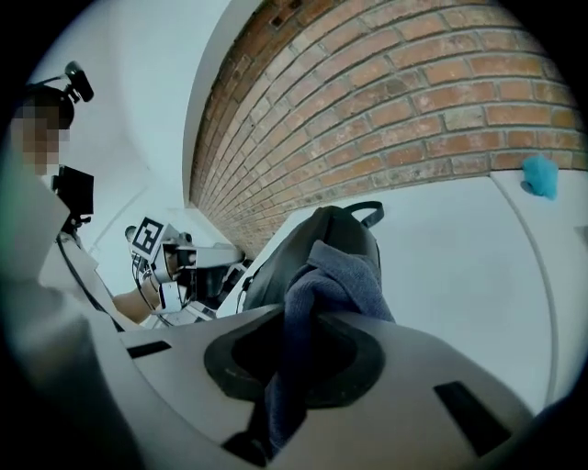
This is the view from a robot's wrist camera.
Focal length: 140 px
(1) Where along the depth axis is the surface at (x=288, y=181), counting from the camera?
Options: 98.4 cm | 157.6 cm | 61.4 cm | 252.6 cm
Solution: 61.4 cm
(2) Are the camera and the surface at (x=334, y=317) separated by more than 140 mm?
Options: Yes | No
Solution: No
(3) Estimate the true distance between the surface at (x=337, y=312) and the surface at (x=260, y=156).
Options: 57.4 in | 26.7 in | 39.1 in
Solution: 26.7 in
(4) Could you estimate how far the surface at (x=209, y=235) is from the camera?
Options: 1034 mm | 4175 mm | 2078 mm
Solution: 2078 mm
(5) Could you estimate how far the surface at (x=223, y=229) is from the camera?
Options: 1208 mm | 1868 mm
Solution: 1868 mm
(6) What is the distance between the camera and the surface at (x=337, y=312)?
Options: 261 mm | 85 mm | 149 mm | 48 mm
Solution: 85 mm
